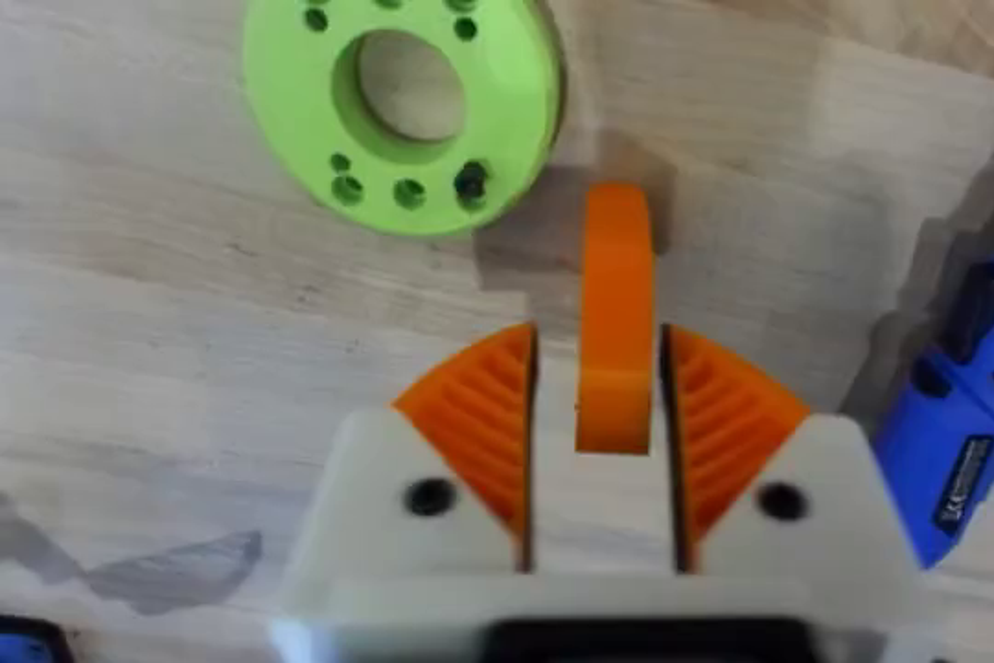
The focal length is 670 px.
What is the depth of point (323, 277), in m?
0.247
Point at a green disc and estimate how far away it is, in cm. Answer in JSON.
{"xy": [411, 186], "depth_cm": 21.2}
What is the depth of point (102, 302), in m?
0.254
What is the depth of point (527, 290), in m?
0.250
